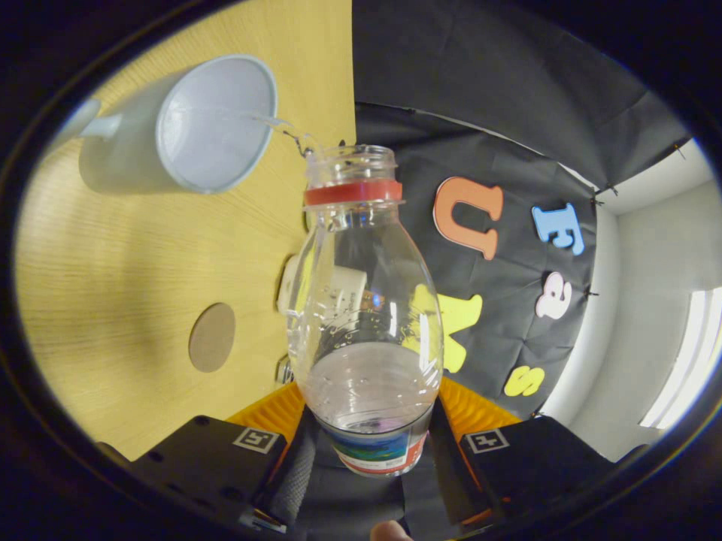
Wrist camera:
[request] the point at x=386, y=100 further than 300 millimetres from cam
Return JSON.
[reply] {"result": true}
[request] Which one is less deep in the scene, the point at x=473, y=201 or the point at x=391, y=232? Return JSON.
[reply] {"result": "point at x=391, y=232"}
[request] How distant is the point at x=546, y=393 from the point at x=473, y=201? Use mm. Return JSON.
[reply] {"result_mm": 1264}
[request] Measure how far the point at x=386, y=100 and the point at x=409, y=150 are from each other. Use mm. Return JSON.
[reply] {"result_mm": 276}
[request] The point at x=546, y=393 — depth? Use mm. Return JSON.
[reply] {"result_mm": 927}
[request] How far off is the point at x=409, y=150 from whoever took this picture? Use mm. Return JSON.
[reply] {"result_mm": 822}
